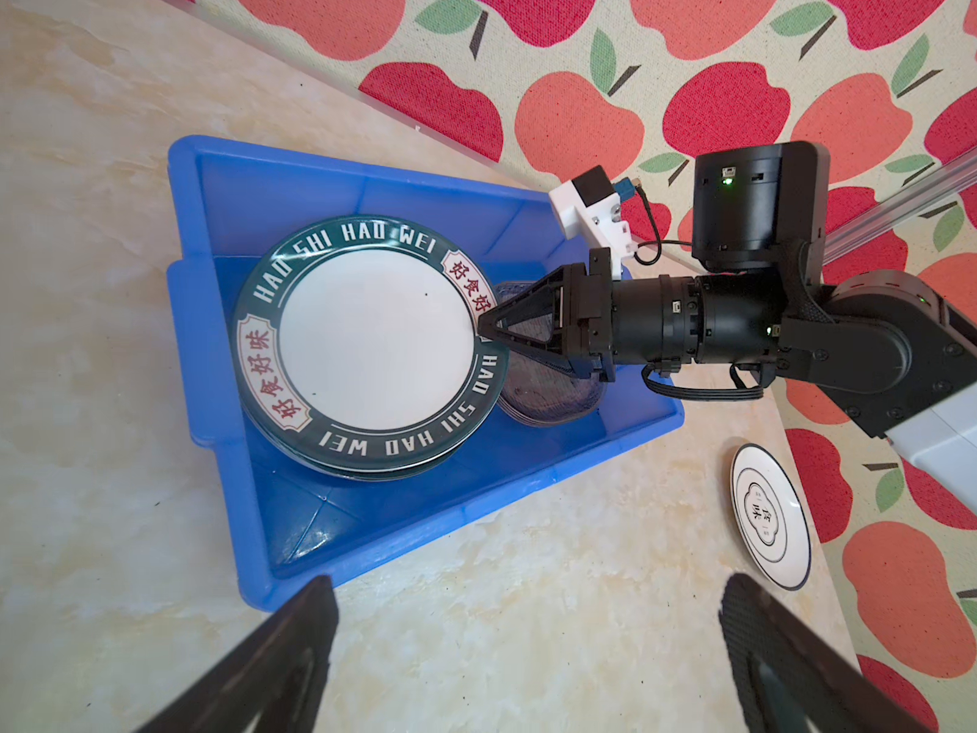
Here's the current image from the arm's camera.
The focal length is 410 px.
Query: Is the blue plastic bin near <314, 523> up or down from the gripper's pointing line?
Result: down
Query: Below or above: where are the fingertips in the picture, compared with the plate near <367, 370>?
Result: below
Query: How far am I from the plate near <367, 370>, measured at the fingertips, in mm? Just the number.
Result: 232
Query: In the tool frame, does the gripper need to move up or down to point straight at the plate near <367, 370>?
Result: down
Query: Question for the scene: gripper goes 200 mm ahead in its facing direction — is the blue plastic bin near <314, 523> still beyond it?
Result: nope
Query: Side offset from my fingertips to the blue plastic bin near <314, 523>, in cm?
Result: 14.4 to the left
